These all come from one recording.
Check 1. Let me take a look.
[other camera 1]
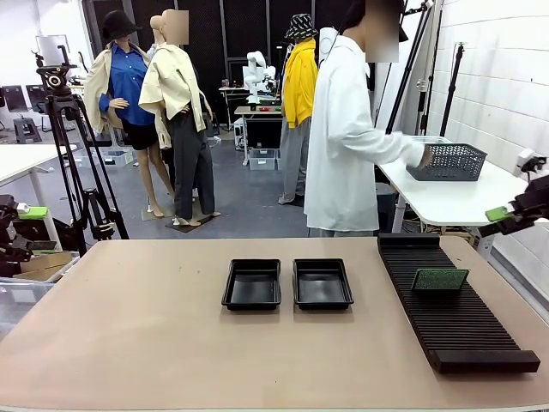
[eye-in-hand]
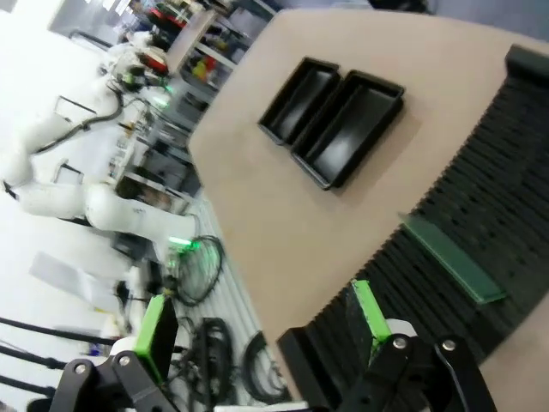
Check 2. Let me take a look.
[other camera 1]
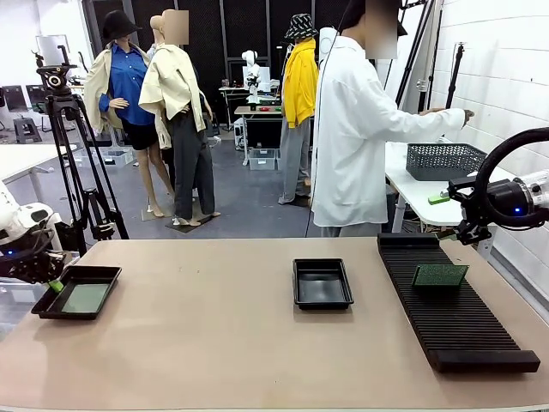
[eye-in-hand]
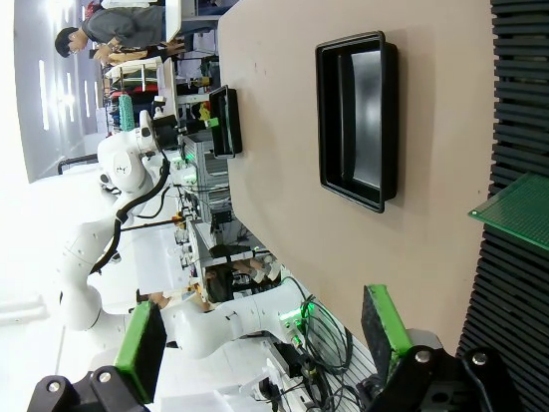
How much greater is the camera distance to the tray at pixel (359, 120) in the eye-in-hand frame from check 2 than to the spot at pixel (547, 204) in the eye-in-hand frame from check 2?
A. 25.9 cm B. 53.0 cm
A.
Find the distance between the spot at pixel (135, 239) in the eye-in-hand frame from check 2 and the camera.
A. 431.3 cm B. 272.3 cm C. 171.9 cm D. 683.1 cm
B.
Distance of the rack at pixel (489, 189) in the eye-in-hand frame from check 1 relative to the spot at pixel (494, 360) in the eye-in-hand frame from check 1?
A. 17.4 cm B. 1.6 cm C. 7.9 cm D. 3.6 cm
A.
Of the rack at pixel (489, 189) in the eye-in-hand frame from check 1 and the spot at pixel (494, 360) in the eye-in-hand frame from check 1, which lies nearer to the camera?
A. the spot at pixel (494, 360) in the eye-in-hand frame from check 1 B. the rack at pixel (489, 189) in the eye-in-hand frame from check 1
A.
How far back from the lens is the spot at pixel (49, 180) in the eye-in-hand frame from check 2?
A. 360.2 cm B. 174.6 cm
A.
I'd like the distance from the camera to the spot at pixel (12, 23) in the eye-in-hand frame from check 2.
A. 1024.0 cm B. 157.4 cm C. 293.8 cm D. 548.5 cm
C.
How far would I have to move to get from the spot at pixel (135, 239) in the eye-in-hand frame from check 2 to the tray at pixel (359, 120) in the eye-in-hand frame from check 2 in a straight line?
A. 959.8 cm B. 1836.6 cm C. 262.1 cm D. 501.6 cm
C.
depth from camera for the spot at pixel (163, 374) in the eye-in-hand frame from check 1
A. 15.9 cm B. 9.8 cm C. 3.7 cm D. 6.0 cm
B.
